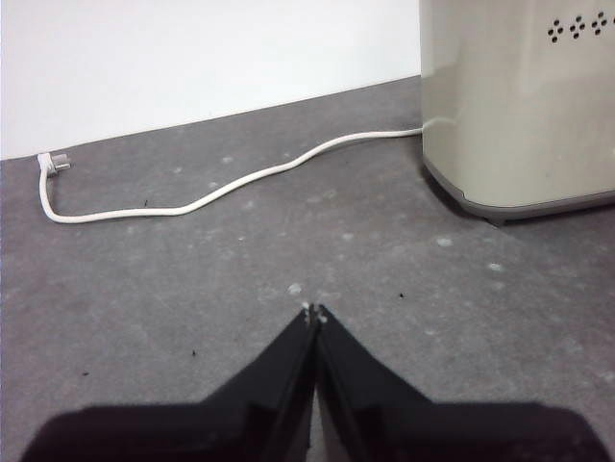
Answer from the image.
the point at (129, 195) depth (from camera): 51.9 cm.
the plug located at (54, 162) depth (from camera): 62.0 cm.
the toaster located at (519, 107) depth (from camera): 29.3 cm.
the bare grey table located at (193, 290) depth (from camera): 34.8 cm.
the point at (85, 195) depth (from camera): 54.0 cm.
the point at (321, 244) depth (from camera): 37.3 cm.
